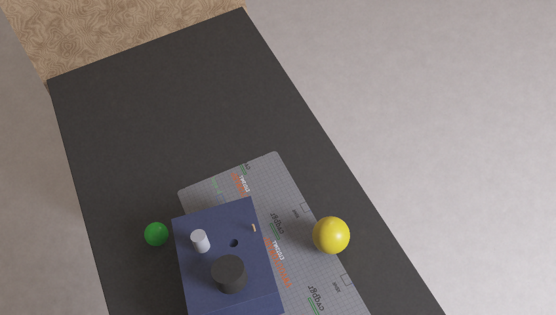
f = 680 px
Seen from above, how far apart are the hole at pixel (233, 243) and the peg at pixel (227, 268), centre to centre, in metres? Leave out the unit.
0.072
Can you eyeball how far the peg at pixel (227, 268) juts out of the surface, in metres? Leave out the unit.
0.034
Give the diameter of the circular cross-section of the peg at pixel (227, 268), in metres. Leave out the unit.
0.055
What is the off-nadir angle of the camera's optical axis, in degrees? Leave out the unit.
41
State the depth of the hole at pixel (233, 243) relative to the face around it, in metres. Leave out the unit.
0.019
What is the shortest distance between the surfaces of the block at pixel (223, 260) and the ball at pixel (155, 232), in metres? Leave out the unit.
0.020
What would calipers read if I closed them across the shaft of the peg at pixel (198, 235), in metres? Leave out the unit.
0.027
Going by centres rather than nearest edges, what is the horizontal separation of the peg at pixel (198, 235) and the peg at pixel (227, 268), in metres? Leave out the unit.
0.088
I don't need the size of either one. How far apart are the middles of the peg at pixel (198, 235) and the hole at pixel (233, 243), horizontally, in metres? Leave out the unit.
0.054
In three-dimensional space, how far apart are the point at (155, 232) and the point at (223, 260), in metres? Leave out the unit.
0.199
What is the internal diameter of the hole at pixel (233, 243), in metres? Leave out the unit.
0.017
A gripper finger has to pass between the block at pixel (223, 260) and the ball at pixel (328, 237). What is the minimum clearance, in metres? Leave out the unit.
0.083
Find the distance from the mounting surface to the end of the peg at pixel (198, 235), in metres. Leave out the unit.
0.034
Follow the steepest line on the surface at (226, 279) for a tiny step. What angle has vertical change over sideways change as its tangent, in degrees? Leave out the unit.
1
